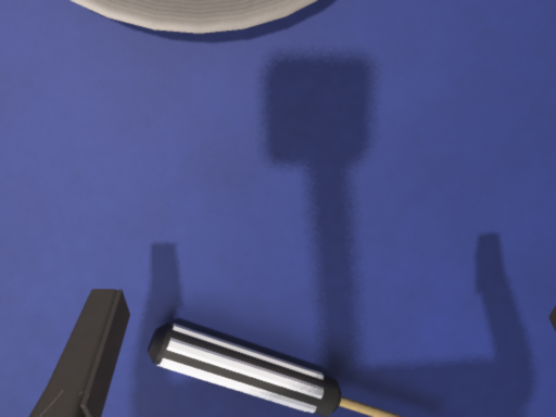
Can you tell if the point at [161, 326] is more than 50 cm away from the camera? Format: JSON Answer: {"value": false}
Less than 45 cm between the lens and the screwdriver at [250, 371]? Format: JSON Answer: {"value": true}
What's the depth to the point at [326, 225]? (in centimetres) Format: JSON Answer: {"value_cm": 18.5}
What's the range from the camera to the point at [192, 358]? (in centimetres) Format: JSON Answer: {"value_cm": 17.8}
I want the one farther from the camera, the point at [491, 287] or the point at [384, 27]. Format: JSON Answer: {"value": "point at [491, 287]"}
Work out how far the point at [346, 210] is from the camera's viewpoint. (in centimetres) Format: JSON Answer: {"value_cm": 18.4}
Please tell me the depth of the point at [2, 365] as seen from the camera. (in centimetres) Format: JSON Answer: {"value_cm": 18.5}
